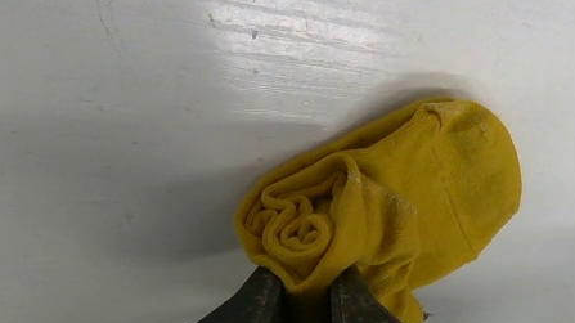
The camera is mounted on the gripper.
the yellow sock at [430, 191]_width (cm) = 7.3
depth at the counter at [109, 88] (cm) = 10.7
